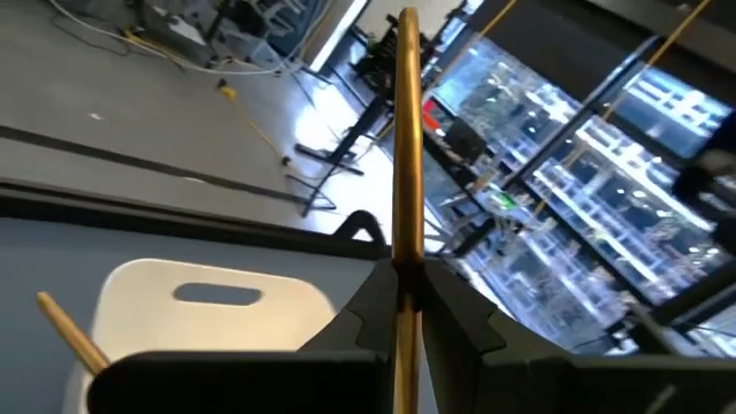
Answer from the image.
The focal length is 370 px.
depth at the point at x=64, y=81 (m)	1.7
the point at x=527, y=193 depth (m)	3.3
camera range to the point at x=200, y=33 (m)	2.8
